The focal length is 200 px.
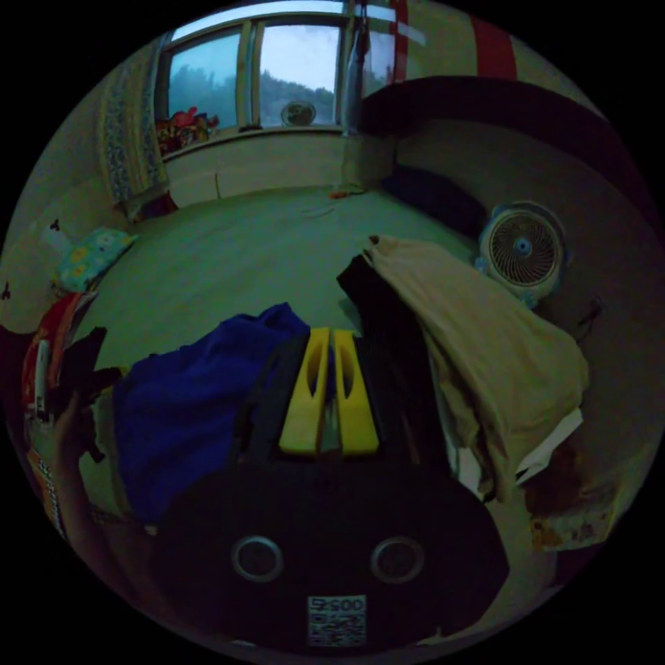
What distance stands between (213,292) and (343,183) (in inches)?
99.86

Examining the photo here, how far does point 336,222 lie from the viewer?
4.236 feet

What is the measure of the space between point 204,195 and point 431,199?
2.953 meters

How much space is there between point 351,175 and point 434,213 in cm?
149.8

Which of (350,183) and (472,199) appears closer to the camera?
(472,199)

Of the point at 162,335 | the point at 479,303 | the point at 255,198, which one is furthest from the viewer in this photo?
the point at 255,198

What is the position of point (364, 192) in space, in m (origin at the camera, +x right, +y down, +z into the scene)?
(0.385, -1.760, 1.986)

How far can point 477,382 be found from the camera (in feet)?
0.837

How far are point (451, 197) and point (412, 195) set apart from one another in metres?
0.471

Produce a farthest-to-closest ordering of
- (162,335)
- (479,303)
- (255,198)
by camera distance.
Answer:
(255,198) > (162,335) > (479,303)

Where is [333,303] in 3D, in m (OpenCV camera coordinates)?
(0.004, -0.132, 0.749)

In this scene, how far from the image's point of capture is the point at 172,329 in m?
0.647

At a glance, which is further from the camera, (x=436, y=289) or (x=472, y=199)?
(x=472, y=199)

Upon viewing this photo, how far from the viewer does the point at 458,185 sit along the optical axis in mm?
1305

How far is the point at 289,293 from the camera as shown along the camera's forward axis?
78.4 centimetres

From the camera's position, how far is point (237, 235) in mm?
1168

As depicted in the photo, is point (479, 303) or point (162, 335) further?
point (162, 335)

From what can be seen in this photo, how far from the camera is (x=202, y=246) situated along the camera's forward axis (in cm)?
109.2

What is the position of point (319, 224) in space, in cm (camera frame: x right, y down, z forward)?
(-8.9, -79.4, 124.5)

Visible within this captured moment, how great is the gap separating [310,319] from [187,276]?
0.797 m

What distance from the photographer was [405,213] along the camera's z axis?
1557 millimetres

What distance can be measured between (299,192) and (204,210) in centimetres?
116.0

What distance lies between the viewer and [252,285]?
81.4cm
